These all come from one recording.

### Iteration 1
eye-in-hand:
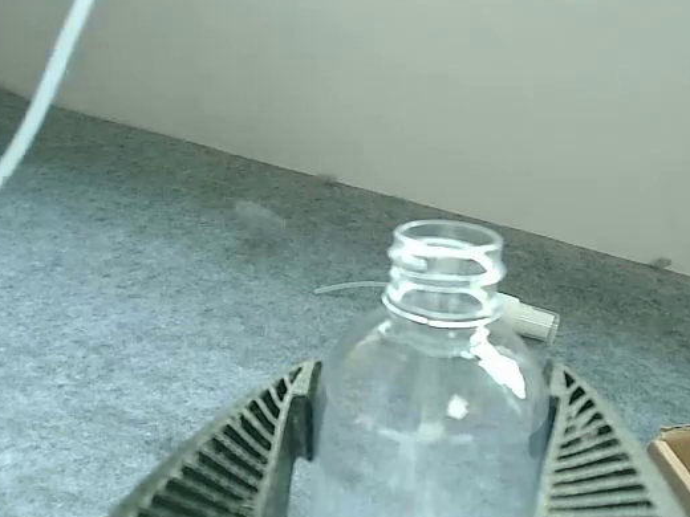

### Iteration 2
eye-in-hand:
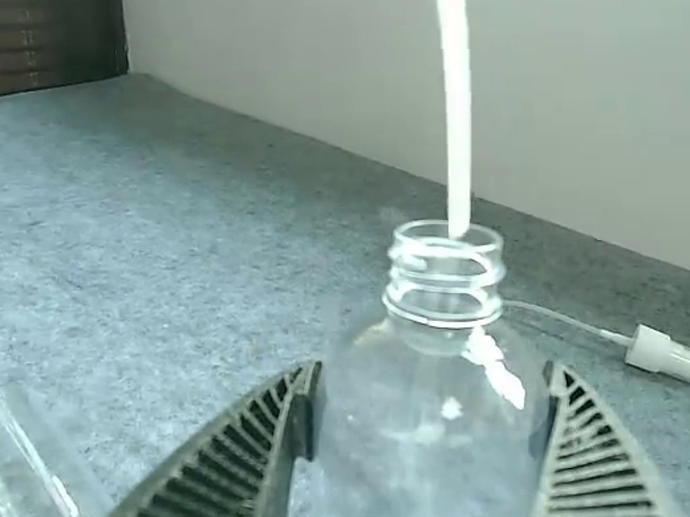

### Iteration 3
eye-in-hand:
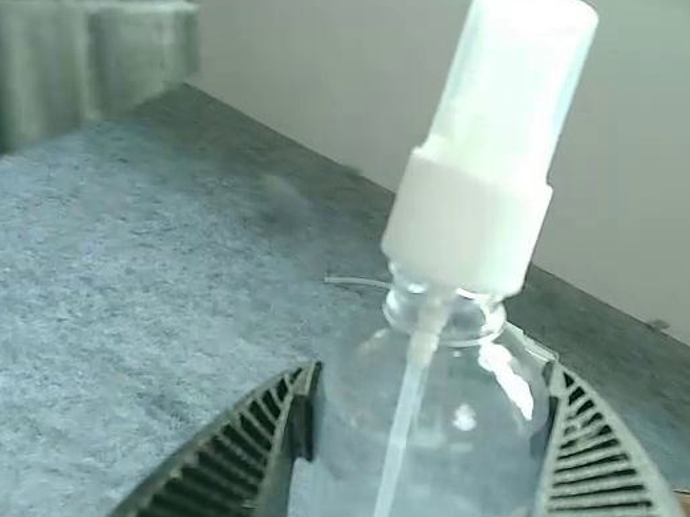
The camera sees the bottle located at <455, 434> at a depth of 90 mm.
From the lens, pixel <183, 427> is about 254 mm away.
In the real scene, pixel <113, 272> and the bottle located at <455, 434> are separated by 275 mm, point to point.
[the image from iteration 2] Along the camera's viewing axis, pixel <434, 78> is 496 mm out.
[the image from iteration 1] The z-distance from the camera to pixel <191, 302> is 355 mm.
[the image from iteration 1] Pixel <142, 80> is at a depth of 572 mm.
